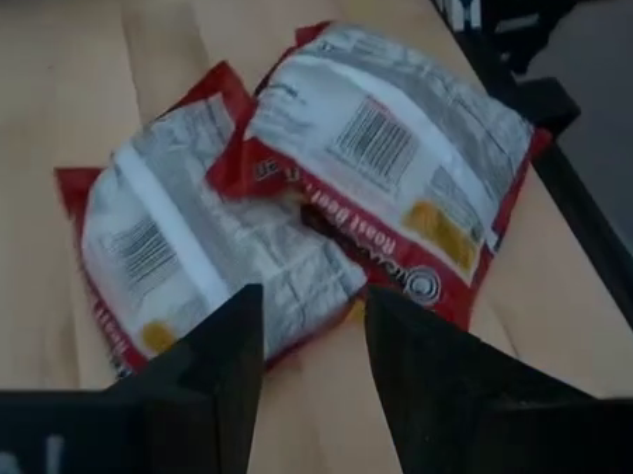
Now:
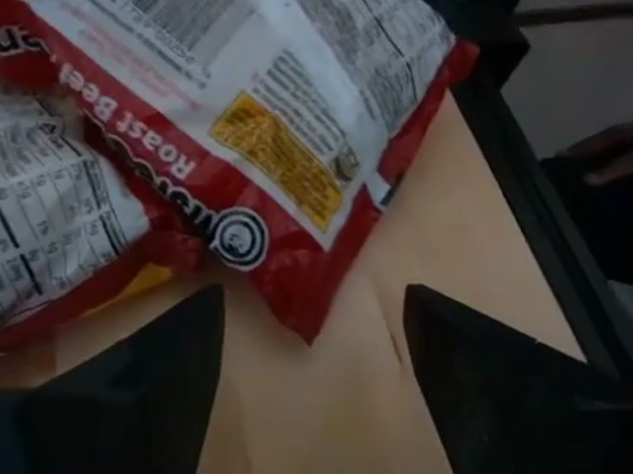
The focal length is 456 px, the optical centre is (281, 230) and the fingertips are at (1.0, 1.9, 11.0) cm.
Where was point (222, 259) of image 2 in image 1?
[411, 298]
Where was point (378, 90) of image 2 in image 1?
[492, 179]
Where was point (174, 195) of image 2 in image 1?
[384, 263]
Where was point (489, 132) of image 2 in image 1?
[557, 185]
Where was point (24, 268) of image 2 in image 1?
[301, 313]
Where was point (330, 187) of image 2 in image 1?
[470, 247]
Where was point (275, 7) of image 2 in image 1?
[431, 140]
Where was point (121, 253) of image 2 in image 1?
[350, 298]
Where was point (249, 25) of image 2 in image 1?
[418, 154]
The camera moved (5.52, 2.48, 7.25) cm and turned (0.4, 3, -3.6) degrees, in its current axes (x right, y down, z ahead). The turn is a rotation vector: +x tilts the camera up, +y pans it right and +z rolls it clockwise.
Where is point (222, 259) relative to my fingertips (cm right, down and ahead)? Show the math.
Same point in image 1: (411, 298)
Lens distortion: small
With the camera's turn undone = (411, 298) rotated by (-0.4, -3, 3.6) degrees = (381, 308)
Parallax in x = 381 - 222 = 159 px
Pixels from centre = 381 - 281 = 100 px
Depth = (focal length * move right - pixels from centre * move ahead) / parallax = (456 * 5.52 - 100 * 7.25) / 159 = (2517.12 - 725) / 159 = 1792.12 / 159 = 11.3 cm
Right of the camera = (x - centre x) * depth / focal length = (222 - 281) * 11.3 / 456 = -1.5 cm
Down from the camera = (y - centre y) * depth / focal length = (259 - 230) * 11.3 / 456 = 0.7 cm
From the fingertips = (right, down, depth) - fingertips = (-1.5, 0.7, 11.3) - (1.0, 1.9, 11.0) = (-2.5, -1.2, 0.3) cm
Between the fingers? maybe
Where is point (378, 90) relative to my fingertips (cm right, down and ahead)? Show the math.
Same point in image 1: (492, 179)
Lens distortion: small
With the camera's turn undone = (492, 179) rotated by (-0.4, -3, 3.6) degrees = (466, 196)
Parallax in y = 196 - 90 = 106 px
Pixels from centre = 196 - 230 = -34 px
Depth = (focal length * move down - pixels from centre * move ahead) / parallax = (456 * 2.48 - (-34) * 7.25) / 106 = (1130.88 - (-246.5)) / 106 = 1377.38 / 106 = 13.0 cm
Right of the camera = (x - centre x) * depth / focal length = (378 - 281) * 13.0 / 456 = 2.8 cm
Down from the camera = (y - centre y) * depth / focal length = (90 - 230) * 13.0 / 456 = -4.0 cm
From the fingertips = (right, down, depth) - fingertips = (2.8, -4.0, 13.0) - (1.0, 1.9, 11.0) = (1.8, -5.9, 2.0) cm
Between the fingers? no
